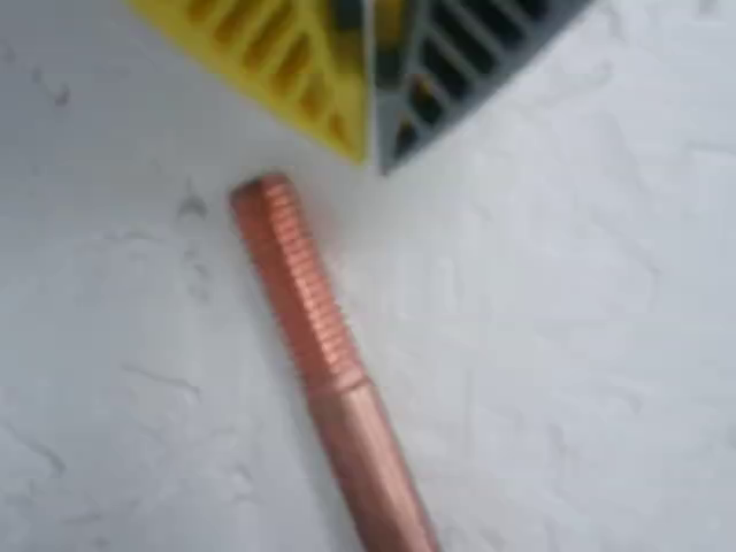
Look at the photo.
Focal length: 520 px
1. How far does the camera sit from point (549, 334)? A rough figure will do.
That's 15 cm.
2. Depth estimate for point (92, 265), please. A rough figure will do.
Approximately 14 cm.
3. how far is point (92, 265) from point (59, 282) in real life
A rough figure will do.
Estimated: 1 cm.
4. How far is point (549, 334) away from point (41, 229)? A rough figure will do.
That's roughly 14 cm.
